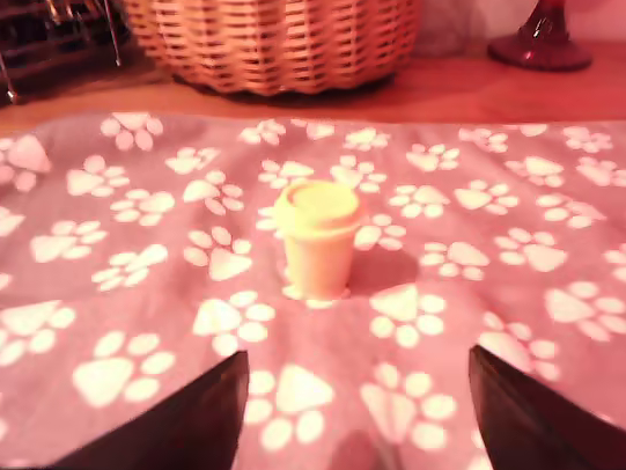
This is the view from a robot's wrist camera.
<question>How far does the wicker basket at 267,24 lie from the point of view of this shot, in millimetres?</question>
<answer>337mm.</answer>
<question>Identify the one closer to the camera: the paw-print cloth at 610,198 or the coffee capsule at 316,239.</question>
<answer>The coffee capsule.</answer>
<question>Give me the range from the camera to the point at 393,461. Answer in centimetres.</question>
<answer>15.6cm.</answer>
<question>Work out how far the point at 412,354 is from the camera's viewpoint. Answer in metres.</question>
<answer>0.191m.</answer>
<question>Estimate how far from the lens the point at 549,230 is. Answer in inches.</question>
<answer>10.0in.</answer>
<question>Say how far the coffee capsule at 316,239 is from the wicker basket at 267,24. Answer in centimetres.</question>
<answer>20.0cm.</answer>
